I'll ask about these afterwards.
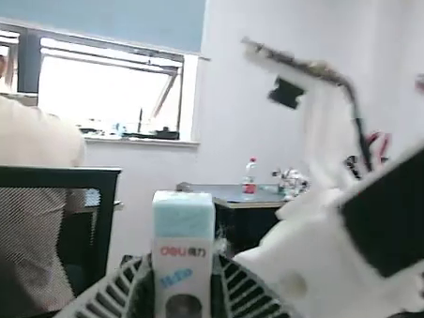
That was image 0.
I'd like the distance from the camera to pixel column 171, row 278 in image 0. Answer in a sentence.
It's 12cm away.
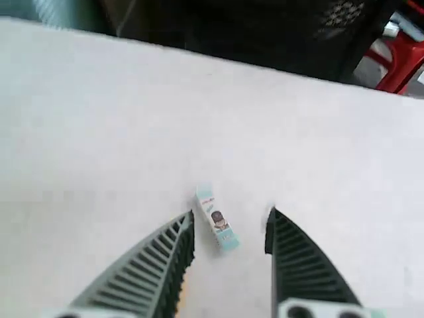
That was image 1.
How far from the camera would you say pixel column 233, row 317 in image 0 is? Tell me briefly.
Maybe 10cm.
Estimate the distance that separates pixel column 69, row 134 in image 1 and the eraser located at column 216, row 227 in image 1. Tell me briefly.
About 15cm.
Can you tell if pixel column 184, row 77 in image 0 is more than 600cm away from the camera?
no
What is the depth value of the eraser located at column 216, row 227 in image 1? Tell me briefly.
Looks like 25cm.
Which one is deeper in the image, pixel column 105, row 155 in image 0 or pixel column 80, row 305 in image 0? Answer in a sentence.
It's pixel column 105, row 155 in image 0.
